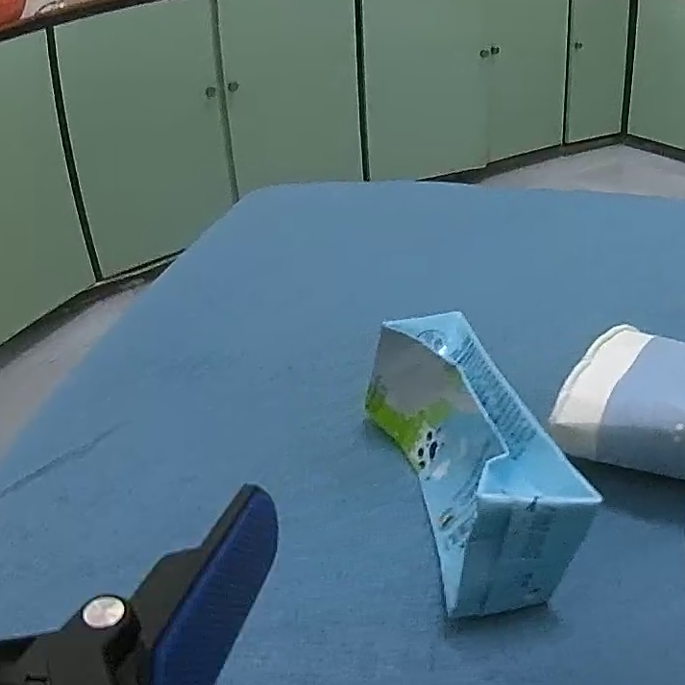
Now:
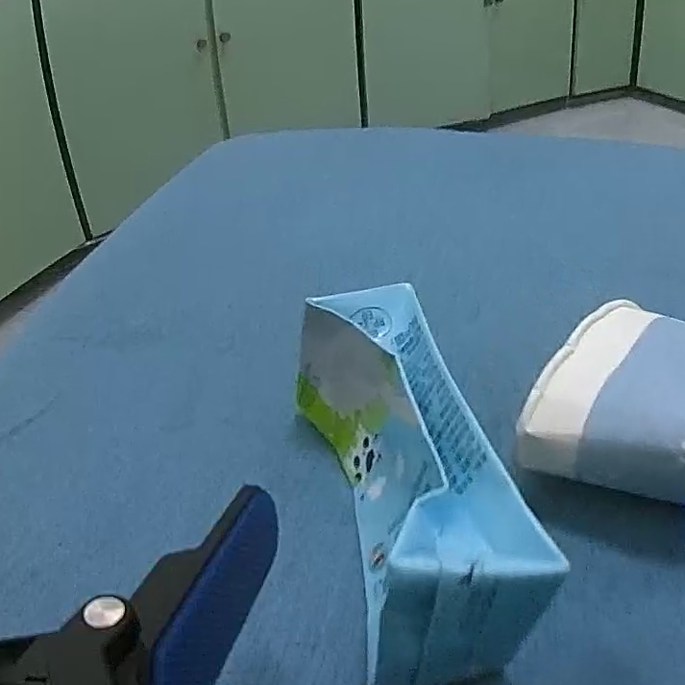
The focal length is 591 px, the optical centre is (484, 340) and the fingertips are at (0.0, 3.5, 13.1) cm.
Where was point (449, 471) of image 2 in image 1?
[507, 443]
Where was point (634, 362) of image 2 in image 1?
[637, 370]
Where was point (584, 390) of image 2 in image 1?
[600, 391]
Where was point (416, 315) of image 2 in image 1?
[468, 336]
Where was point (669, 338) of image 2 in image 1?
[663, 352]
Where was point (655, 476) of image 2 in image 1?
[656, 452]
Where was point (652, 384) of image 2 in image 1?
[652, 385]
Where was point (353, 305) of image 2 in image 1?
[417, 328]
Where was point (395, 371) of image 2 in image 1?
[457, 376]
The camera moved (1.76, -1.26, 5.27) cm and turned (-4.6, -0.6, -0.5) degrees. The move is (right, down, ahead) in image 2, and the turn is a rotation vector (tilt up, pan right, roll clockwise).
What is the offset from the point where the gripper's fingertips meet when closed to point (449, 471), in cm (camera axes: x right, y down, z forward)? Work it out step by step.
Match in image 1: (507, 443)
Lens distortion: small
Corrected for the turn = (507, 443) rotated by (4.6, 0.6, 0.5) degrees = (512, 395)
Disparity in y = 395 - 471 = -76 px
Pixels from centre = 395 - 340 = 55 px
Depth = (focal length × move down - pixels from centre × move ahead) / disparity = (591 × (-1.26) - 55 × 5.27) / (-76) = (-744.66 - 289.85) / (-76) = -1034.51 / (-76) = 13.6 cm
Right of the camera = (x - centre x) × depth / focal length = (449 - 484) × 13.6 / 591 = -0.8 cm
Down from the camera = (y - centre y) × depth / focal length = (471 - 340) × 13.6 / 591 = 3.0 cm
Offset = (right, down, depth) - fingertips = (-0.8, 3.0, 13.6) - (0.0, 3.5, 13.1) = (-0.8, -0.5, 0.5) cm
Between the fingers? maybe
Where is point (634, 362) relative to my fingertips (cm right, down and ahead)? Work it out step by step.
Match in image 1: (637, 370)
Lens distortion: small
Corrected for the turn = (637, 370) rotated by (4.6, 0.6, 0.5) degrees = (643, 324)
Disparity in y = 324 - 362 = -38 px
Pixels from centre = 324 - 340 = -16 px
Depth = (focal length × move down - pixels from centre × move ahead) / disparity = (591 × (-1.26) - (-16) × 5.27) / (-38) = (-744.66 - (-84.32)) / (-38) = -660.34 / (-38) = 17.4 cm
Right of the camera = (x - centre x) × depth / focal length = (634 - 484) × 17.4 / 591 = 4.4 cm
Down from the camera = (y - centre y) × depth / focal length = (362 - 340) × 17.4 / 591 = 0.6 cm
Offset = (right, down, depth) - fingertips = (4.4, 0.6, 17.4) - (0.0, 3.5, 13.1) = (4.4, -2.9, 4.3) cm
Between the fingers? no
